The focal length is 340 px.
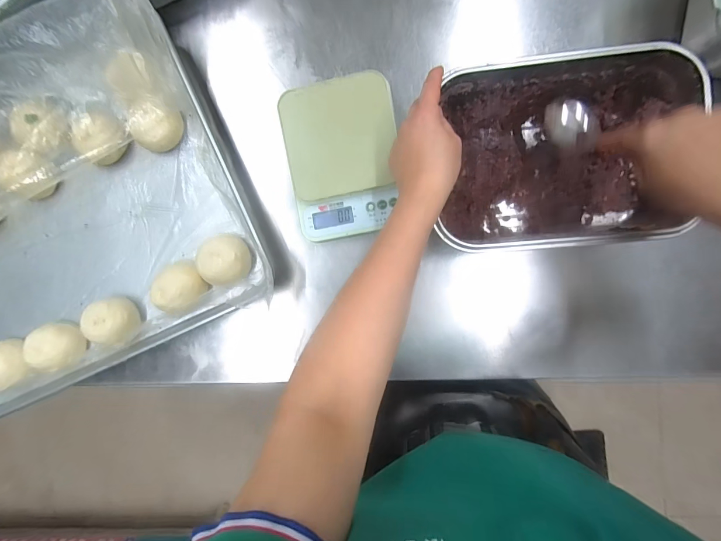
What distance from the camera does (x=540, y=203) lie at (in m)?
0.440

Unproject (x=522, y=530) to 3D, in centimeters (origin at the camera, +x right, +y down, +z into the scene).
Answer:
(8.3, 13.3, 17.6)

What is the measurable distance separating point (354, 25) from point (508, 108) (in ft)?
0.795

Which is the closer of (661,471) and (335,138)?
(335,138)

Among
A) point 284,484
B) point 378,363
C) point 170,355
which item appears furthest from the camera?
point 170,355

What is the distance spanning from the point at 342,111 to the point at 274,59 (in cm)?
14.3

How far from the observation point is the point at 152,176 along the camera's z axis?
0.486 metres

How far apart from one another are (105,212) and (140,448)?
57.78 inches

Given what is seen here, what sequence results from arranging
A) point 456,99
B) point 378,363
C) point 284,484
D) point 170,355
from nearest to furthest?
point 284,484
point 378,363
point 456,99
point 170,355

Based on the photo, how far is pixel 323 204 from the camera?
0.450 meters

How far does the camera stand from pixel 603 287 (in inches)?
17.72

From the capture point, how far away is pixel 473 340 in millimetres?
471

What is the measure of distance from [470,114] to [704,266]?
0.349m

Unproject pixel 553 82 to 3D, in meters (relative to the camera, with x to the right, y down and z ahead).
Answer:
(0.219, -0.213, 0.388)

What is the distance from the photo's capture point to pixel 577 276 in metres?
0.452

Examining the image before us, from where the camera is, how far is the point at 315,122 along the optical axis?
17.17 inches

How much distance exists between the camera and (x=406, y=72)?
1.521 feet

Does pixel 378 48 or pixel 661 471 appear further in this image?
pixel 661 471

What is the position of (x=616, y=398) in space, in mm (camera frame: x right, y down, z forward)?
(1004, 502, 1343)

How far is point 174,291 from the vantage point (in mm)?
447

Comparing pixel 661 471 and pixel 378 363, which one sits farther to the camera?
pixel 661 471

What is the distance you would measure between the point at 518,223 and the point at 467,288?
4.30 inches

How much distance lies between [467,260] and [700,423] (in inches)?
59.98
